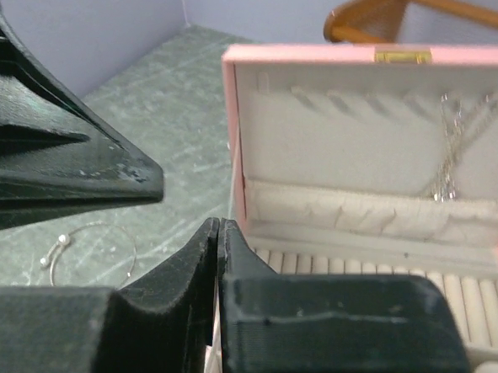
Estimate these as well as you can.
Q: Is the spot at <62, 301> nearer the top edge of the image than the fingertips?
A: No.
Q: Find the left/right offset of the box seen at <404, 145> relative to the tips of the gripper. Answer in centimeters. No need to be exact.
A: Maybe 13 centimetres right.
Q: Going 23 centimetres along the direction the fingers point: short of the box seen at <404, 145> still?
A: No
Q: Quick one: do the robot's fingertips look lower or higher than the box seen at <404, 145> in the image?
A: In the image, the robot's fingertips appear lower than the box seen at <404, 145>.
